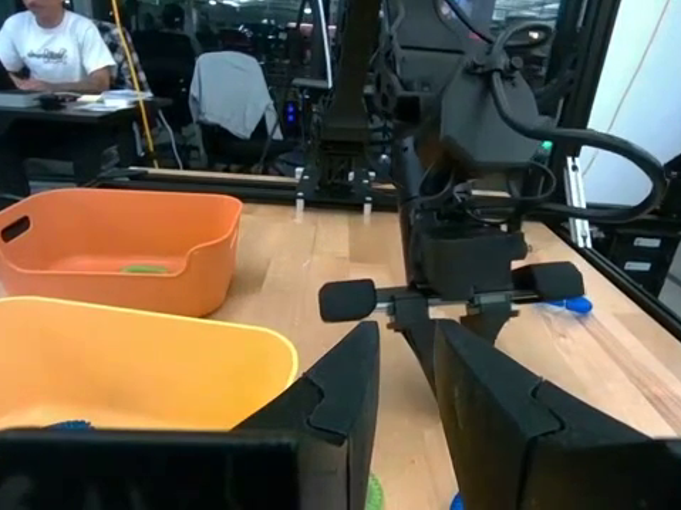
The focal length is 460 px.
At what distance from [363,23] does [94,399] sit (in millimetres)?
490

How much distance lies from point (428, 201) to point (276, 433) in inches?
10.96

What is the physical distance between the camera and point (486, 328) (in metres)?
0.309

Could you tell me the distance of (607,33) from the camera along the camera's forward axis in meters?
0.646

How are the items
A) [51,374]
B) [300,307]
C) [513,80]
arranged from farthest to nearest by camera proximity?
[300,307] > [51,374] > [513,80]

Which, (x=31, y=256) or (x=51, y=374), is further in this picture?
(x=31, y=256)

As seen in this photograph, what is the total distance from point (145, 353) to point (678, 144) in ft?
11.478

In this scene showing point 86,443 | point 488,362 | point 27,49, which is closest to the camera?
point 86,443

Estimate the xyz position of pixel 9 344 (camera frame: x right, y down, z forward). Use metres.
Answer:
(-0.203, 0.055, 0.289)

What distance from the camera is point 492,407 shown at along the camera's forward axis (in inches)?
2.66

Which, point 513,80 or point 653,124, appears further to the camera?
point 653,124

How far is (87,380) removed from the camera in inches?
11.61

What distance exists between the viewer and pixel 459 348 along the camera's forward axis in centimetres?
8.6

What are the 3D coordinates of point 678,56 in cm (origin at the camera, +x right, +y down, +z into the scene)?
(202.1, -119.0, 263.7)

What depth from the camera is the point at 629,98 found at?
273.4 centimetres

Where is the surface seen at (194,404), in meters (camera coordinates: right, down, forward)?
(-0.090, 0.092, 0.287)

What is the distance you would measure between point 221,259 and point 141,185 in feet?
1.382

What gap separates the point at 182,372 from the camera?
0.926ft

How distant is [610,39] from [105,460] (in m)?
0.815

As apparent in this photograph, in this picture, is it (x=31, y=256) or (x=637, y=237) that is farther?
(x=637, y=237)

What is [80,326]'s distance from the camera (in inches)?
11.20

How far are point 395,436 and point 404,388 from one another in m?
0.053

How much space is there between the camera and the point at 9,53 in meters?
1.892
